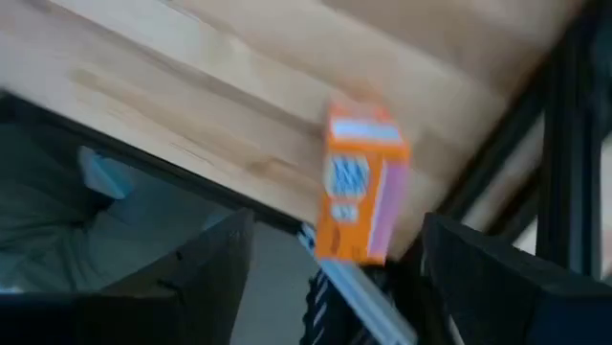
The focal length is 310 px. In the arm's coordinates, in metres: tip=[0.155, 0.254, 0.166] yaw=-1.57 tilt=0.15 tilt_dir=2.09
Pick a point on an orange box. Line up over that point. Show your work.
Orange box: pixel (368, 152)
Spot straight below the gripper: (345, 164)
Gap right in the picture ≈ 0.011 m
Gap up in the picture ≈ 0.006 m
Picture right, in the arm's axes = (cos(yaw), sin(yaw)) = (cos(-1.57), sin(-1.57)) = (0.001, -1.000)
Picture up, in the arm's axes = (-sin(yaw), cos(yaw)) = (1.000, 0.001)
Move = gap right · picture right + gap up · picture up = 0.011 · (0.001, -1.000) + 0.006 · (1.000, 0.001) = (0.006, -0.011) m
Target = tip + move = (0.155, 0.254) + (0.006, -0.011) = (0.161, 0.243) m
Distance to move = √(0.006² + (-0.011)²) = 0.013 m
Already lined up (within 0.02 m)? 0.013 < 0.02, so yes
